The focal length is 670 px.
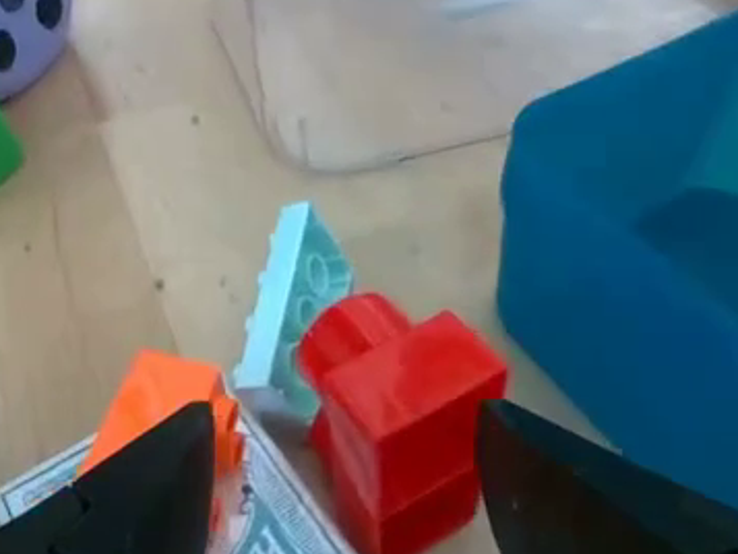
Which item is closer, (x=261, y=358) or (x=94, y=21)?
(x=261, y=358)

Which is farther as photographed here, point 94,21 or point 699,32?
point 94,21

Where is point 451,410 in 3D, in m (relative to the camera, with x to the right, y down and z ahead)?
(0.015, 0.025, 0.126)

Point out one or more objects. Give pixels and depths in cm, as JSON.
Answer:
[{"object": "orange brick", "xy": [156, 383], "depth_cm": 13.5}, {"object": "red brick", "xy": [400, 428], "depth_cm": 12.0}]

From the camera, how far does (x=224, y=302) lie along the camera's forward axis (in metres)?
0.212

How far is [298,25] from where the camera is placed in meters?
0.314

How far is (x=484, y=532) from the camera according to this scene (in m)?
0.173

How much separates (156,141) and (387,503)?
18.2 centimetres

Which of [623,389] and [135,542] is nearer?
[135,542]

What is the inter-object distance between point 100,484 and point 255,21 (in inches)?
11.23

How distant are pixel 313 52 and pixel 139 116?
0.274 feet

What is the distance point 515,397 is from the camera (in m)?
0.199

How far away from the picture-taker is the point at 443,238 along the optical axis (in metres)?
0.236

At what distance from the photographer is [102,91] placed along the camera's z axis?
0.277m

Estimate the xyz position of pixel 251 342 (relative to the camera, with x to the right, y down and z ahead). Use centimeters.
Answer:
(-3.1, 1.7, 17.0)

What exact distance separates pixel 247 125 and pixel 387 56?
0.244ft

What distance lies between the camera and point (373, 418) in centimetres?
12.1

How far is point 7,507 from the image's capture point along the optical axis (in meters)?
0.147
